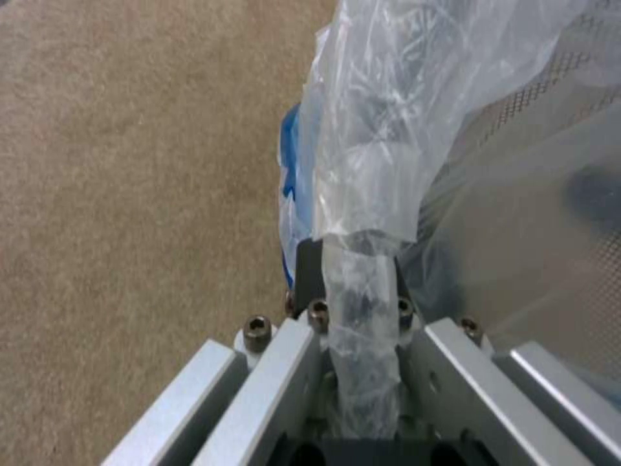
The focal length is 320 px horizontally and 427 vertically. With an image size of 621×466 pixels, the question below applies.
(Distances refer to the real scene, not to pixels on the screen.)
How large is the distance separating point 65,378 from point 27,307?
0.059m

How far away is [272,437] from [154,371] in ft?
0.847

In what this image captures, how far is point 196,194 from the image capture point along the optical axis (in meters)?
0.333

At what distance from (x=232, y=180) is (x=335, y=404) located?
0.280m

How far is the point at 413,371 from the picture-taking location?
0.314ft

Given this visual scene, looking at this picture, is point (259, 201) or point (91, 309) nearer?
point (91, 309)

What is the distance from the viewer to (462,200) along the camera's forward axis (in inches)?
9.45

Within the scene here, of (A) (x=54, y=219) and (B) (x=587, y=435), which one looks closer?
(B) (x=587, y=435)

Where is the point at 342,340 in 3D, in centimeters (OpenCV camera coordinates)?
(1.0, 2.3, 9.2)

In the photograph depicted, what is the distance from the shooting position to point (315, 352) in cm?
9.2

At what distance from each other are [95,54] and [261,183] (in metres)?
0.219

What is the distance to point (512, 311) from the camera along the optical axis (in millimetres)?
243

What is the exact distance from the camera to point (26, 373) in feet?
0.848

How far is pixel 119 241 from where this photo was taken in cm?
30.2

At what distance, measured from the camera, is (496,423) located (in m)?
0.065

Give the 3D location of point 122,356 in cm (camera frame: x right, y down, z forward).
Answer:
(-16.9, 8.1, 27.8)

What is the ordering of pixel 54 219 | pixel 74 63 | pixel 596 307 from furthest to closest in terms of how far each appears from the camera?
pixel 74 63 > pixel 54 219 > pixel 596 307

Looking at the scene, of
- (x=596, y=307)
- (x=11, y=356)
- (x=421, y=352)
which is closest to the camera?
(x=421, y=352)

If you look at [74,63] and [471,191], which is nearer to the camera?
[471,191]

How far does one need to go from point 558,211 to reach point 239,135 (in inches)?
11.93

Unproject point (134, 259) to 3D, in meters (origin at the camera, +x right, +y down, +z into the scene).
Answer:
(-0.170, 0.017, 0.301)

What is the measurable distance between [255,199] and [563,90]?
0.884 ft

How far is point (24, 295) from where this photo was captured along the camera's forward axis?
0.894ft
